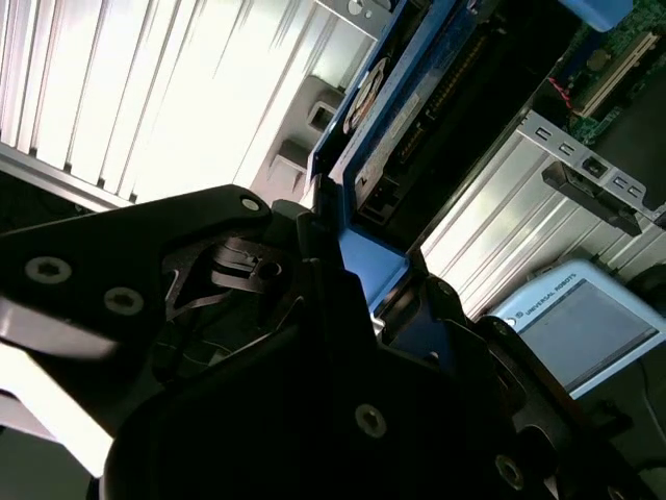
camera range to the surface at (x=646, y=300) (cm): 55.7
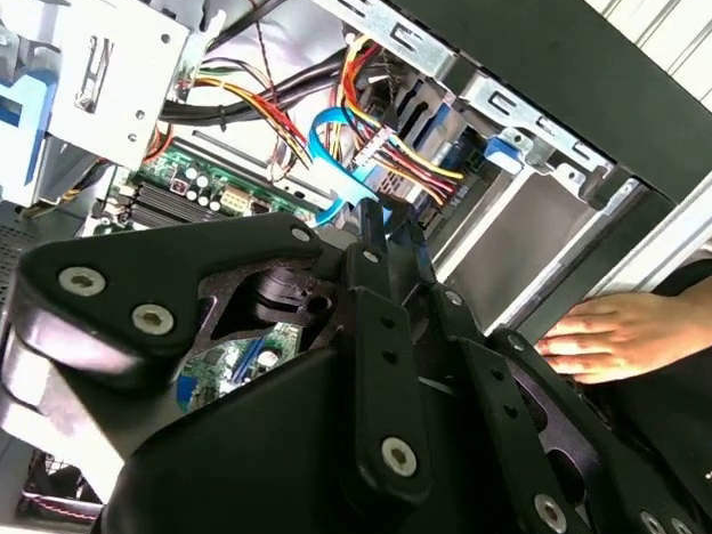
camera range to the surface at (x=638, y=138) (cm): 19.0
